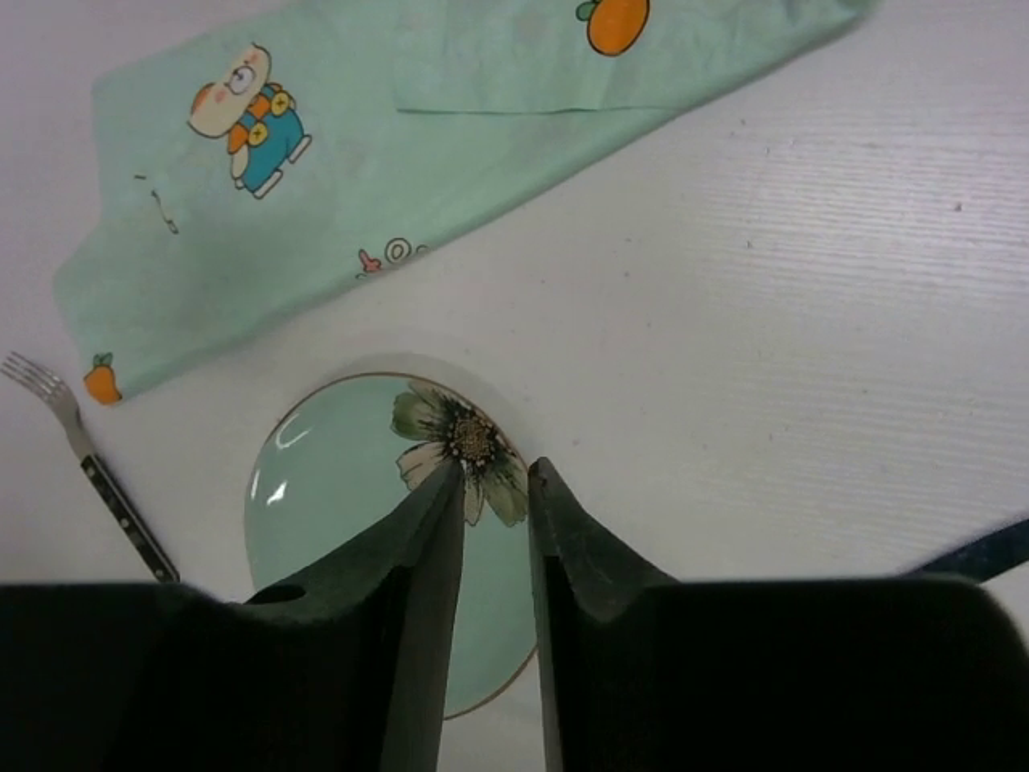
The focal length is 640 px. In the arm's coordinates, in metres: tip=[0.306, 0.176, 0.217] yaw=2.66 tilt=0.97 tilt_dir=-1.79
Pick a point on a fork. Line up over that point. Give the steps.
Fork: pixel (82, 451)
Spot straight below the gripper: (641, 445)
Gap right in the image ≈ -0.410 m
Gap up in the image ≈ -0.006 m
Image right, in the arm's axes = (cos(yaw), sin(yaw)) = (cos(2.66), sin(2.66)) = (-0.886, 0.463)
Image up, in the arm's axes = (-sin(yaw), cos(yaw)) = (-0.463, -0.886)
Move = gap right × image right + gap up × image up = -0.410 × (-0.886, 0.463) + (-0.006) × (-0.463, -0.886) = (0.366, -0.185) m
Goal = tip + move = (0.306, 0.176) + (0.366, -0.185) = (0.672, -0.009) m
Length of the move = √(0.366² + (-0.185)²) = 0.410 m
Lined up to begin with (within 0.02 m)? 0.410 ≥ 0.02, so no
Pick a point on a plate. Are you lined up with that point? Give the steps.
Plate: pixel (338, 517)
Spot straight below the gripper: (641, 445)
Gap right in the image ≈ -0.187 m
Gap up in the image ≈ -0.044 m
Image right, in the arm's axes = (cos(yaw), sin(yaw)) = (cos(2.66), sin(2.66)) = (-0.886, 0.463)
Image up, in the arm's axes = (-sin(yaw), cos(yaw)) = (-0.463, -0.886)
Move = gap right × image right + gap up × image up = -0.187 × (-0.886, 0.463) + (-0.044) × (-0.463, -0.886) = (0.186, -0.048) m
Goal = tip + move = (0.306, 0.176) + (0.186, -0.048) = (0.492, 0.128) m
Length of the move = √(0.186² + (-0.048)²) = 0.192 m
Lined up (within 0.02 m)? 0.192 ≥ 0.02, so no
